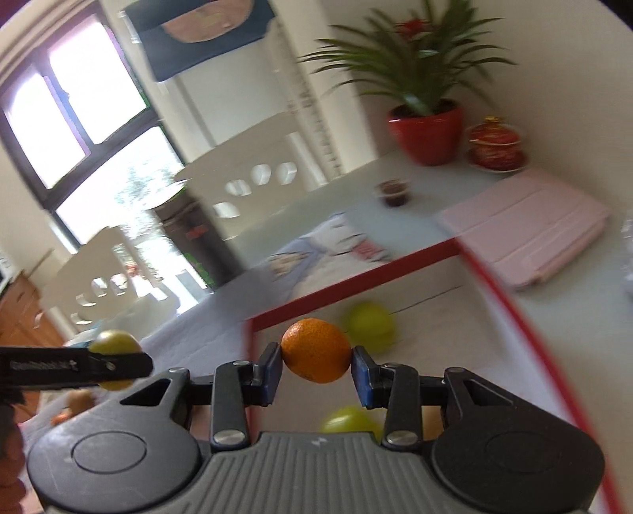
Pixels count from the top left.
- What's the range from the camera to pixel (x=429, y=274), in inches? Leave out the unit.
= 10.7
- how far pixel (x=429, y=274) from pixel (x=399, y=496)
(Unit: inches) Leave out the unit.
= 10.0
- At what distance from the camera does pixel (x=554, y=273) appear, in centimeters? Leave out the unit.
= 26.3
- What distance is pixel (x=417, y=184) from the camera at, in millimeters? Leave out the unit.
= 497
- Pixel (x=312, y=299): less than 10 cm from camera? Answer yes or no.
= No.
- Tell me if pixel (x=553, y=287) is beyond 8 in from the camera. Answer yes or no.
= Yes.
